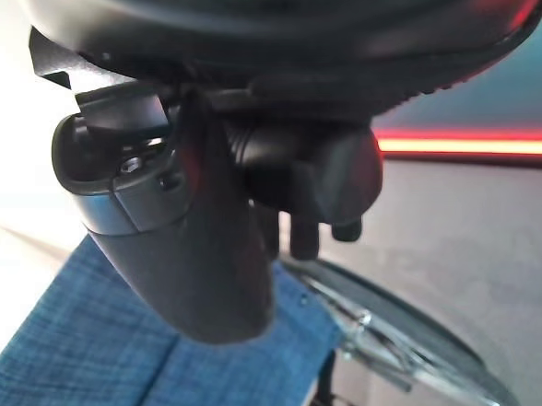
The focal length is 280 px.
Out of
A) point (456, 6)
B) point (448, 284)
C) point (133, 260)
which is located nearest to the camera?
point (456, 6)

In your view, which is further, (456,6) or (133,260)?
(133,260)

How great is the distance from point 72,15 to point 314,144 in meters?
0.054

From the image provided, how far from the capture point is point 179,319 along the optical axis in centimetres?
7.8

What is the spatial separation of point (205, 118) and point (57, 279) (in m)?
0.169

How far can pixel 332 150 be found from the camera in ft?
0.243

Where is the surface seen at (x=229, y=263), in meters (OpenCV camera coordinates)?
(-0.011, 0.016, 0.074)

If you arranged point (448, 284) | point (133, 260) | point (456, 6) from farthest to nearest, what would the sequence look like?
point (448, 284) → point (133, 260) → point (456, 6)

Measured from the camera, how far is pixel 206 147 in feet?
0.210

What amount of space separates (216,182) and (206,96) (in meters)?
0.020

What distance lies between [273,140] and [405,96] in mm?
34

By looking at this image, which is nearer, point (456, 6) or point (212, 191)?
point (456, 6)

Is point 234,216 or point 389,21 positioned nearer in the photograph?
point 389,21

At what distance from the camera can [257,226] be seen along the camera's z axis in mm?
88

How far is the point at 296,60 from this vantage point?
50mm

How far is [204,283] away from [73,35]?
0.058 m

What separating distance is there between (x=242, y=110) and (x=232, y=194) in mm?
22

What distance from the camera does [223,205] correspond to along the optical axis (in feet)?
0.226

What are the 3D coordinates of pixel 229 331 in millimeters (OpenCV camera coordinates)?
(-13, 40, 85)

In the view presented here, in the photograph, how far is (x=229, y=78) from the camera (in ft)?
0.183

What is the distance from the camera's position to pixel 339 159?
0.246 ft

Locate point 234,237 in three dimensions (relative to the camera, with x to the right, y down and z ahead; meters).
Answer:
(-0.010, 0.009, 0.074)

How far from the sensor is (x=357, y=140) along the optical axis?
75 mm
